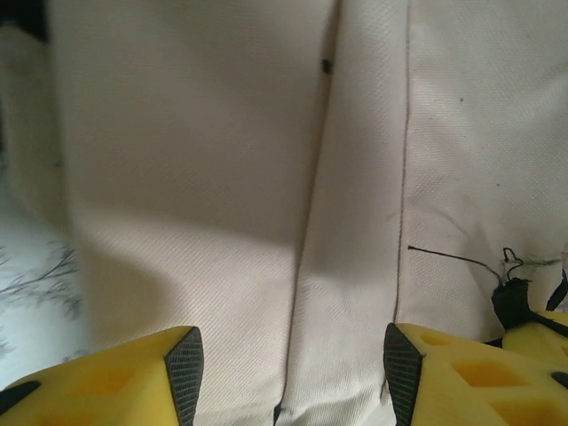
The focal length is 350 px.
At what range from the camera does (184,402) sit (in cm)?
7.9

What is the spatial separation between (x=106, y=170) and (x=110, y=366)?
0.051 meters

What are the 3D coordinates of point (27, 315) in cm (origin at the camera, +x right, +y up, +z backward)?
(-8.9, -3.5, -11.7)

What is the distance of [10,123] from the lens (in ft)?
0.310

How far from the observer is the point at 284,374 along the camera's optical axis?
12.5 cm

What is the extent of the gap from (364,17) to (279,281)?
0.280 ft

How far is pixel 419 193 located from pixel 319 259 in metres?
0.045

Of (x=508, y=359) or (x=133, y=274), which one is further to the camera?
(x=133, y=274)

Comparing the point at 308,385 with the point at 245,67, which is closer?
the point at 245,67

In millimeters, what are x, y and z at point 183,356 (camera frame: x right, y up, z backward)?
(-24, -33, -79)

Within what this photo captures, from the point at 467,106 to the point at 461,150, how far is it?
0.016 metres

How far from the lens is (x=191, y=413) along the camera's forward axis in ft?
0.277

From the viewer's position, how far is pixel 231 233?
0.107 metres

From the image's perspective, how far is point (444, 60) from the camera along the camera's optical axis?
0.390 ft

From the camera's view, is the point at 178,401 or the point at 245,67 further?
the point at 245,67

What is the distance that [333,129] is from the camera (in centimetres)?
10.8

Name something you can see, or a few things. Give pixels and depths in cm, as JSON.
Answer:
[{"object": "cream fabric", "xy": [222, 177], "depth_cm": 10.3}]

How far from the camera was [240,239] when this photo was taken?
0.357ft
